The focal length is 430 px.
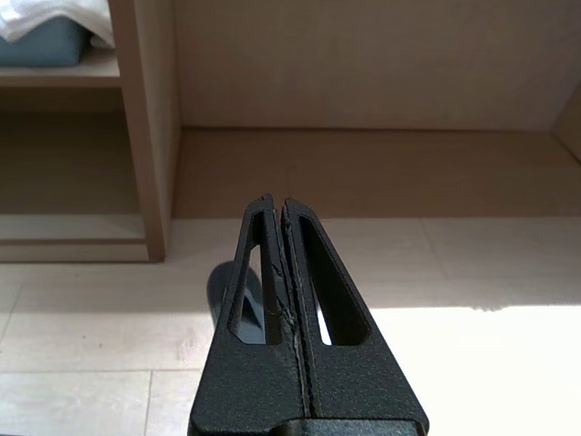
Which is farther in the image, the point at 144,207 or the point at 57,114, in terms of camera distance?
the point at 57,114

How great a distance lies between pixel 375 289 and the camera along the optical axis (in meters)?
0.957

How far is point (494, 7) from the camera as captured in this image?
3.919 feet

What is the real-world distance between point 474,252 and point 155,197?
29.34 inches

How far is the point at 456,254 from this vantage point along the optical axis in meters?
1.061

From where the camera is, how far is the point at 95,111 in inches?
46.57

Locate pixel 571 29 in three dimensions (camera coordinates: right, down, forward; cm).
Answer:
(75.4, -51.0, 126.4)

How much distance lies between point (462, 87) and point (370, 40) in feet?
1.097

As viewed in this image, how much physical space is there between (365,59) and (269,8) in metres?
0.308

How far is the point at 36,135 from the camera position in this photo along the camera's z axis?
108.3 centimetres

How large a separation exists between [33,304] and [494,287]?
97.9 cm

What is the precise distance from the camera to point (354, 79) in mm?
1283

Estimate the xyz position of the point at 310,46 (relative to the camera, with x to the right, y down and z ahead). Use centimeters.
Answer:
(5.1, -46.5, 119.6)

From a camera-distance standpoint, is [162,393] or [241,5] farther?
[241,5]

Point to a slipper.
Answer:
(217,292)

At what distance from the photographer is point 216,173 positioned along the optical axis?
117.4 cm

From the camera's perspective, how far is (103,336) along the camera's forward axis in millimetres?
799

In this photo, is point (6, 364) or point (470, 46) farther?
point (470, 46)
